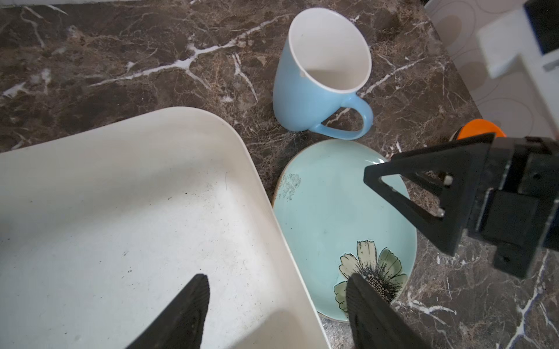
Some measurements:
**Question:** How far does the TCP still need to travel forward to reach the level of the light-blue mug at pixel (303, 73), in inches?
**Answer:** 4.6 inches

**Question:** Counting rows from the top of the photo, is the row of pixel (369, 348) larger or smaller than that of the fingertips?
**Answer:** larger

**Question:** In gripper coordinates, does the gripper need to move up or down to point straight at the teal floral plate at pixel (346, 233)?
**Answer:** down

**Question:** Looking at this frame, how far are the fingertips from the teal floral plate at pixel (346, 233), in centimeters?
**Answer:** 17.9 centimeters

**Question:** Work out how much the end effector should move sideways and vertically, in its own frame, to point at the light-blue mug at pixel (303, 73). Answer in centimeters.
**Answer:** right by 2.4 centimeters / up by 8.5 centimeters

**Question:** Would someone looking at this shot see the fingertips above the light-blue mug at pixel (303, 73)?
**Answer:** no

